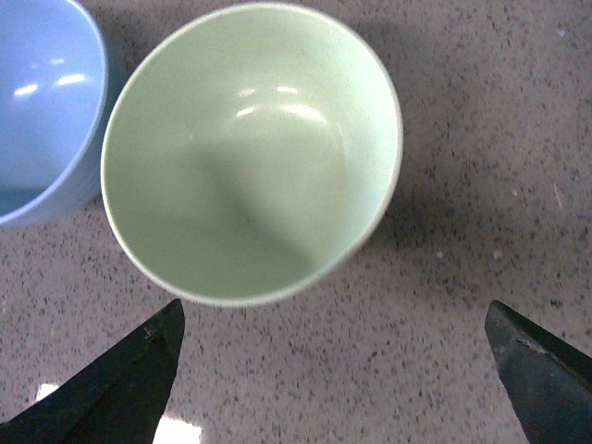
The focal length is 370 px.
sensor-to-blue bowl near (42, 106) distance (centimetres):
24.4
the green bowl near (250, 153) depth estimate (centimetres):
21.3
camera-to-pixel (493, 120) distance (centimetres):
18.7
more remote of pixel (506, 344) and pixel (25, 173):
pixel (25, 173)
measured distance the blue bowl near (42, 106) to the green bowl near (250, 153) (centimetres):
15.2
